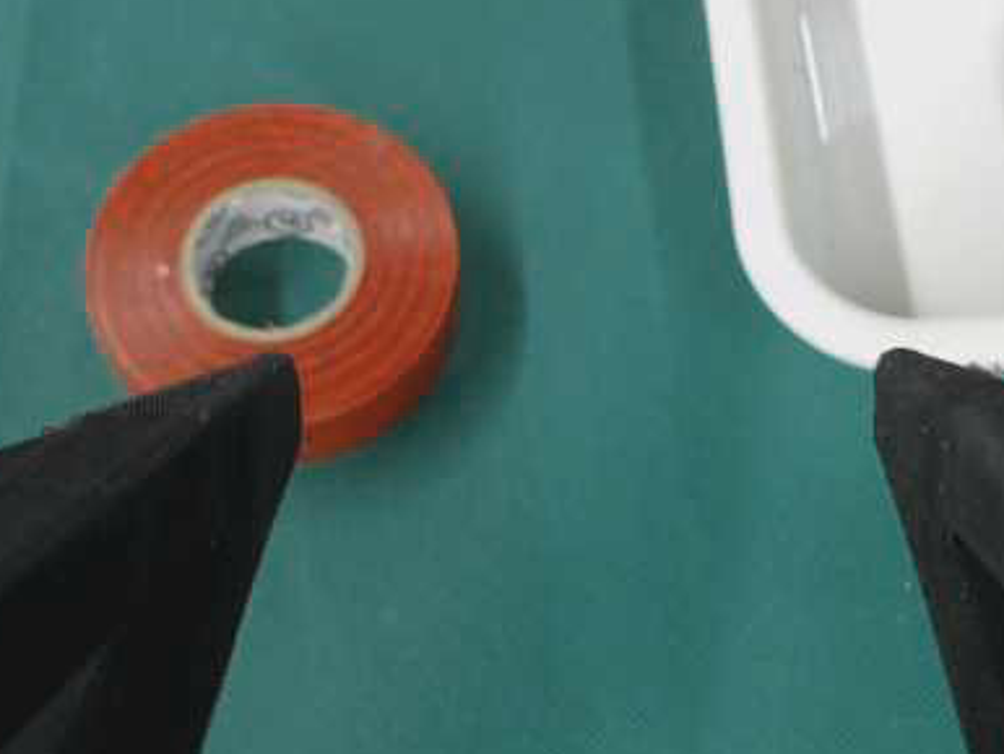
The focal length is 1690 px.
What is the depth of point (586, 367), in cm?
34.2
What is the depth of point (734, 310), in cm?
34.9
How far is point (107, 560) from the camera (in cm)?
11.0
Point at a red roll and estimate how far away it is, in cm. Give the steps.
Position in the image: (253, 175)
Edges: (106, 200), (449, 335)
Apparent size = √((449 - 106)² + (335 - 200)²) = 369 px
Actual size ≈ 7.4 cm
Distance from the camera = focal length × actual size / apparent size = 1690 × 7.4 / 369 = 33.9 cm
